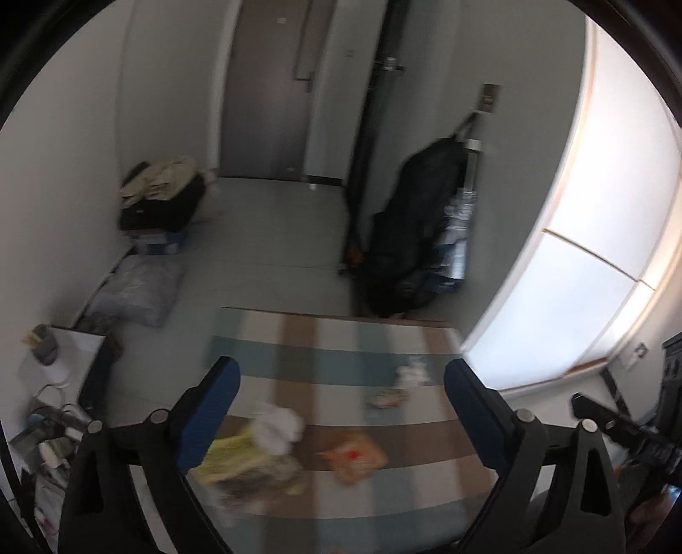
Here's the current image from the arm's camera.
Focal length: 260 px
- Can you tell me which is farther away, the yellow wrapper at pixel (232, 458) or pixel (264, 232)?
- Pixel (264, 232)
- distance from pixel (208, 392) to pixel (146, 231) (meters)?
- 1.392 m
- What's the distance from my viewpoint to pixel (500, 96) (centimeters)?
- 35.3 cm
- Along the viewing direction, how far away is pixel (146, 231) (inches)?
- 41.2 in
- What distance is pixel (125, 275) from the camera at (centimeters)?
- 82.2 cm
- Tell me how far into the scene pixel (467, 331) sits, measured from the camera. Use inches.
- 19.7 in
